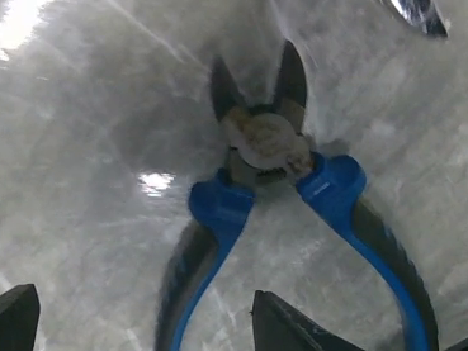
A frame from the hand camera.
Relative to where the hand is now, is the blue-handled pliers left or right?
right
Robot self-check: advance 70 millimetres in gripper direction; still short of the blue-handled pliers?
No
